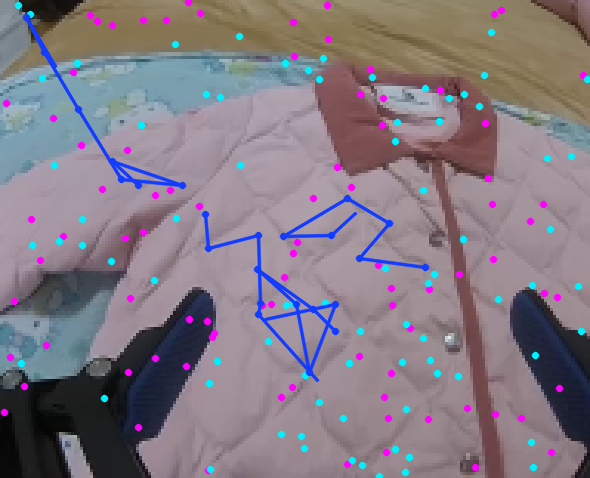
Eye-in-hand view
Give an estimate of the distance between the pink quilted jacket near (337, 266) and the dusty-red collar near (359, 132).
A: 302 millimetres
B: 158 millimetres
B: 158 millimetres
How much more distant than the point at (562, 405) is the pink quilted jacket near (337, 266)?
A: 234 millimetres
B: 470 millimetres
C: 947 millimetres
A: 234 millimetres
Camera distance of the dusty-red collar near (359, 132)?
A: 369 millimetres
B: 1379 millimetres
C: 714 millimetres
A: 369 millimetres
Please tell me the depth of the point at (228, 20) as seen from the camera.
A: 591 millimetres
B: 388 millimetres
A: 591 millimetres
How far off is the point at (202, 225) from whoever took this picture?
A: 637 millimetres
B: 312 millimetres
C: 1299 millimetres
B: 312 millimetres
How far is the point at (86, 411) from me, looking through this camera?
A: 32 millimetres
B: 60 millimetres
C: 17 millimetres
B: 60 millimetres
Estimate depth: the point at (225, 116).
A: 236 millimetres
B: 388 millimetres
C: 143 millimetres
B: 388 millimetres
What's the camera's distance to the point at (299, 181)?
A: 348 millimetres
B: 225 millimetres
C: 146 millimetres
A: 348 millimetres
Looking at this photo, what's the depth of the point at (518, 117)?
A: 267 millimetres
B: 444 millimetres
B: 444 millimetres
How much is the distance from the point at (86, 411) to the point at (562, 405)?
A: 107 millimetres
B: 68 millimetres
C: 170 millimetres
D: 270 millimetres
A: 107 millimetres
